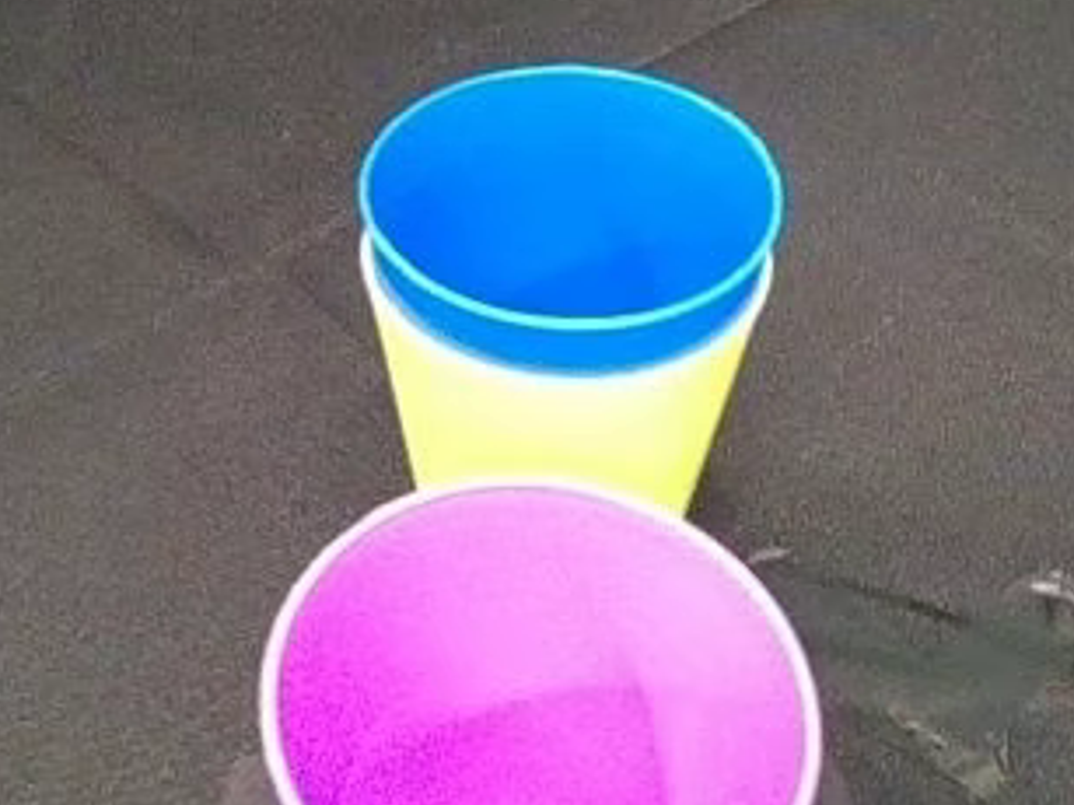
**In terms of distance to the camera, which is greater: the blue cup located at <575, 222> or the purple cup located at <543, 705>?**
blue cup

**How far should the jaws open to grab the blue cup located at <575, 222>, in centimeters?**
6.4

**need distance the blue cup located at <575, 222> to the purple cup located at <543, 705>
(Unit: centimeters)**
9.1

